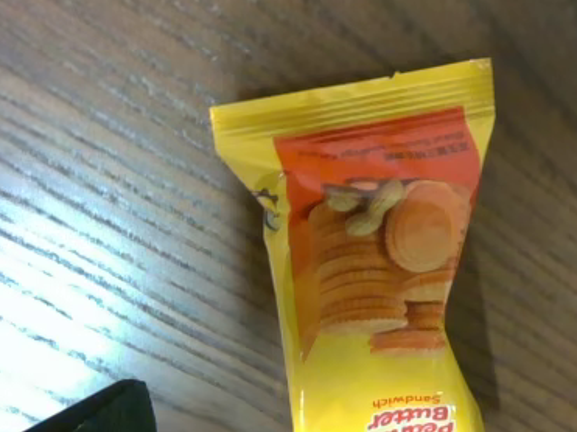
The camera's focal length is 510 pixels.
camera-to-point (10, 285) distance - 14.0 cm.
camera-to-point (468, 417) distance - 12.2 cm.
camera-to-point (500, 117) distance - 13.4 cm.
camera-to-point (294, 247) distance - 11.1 cm.
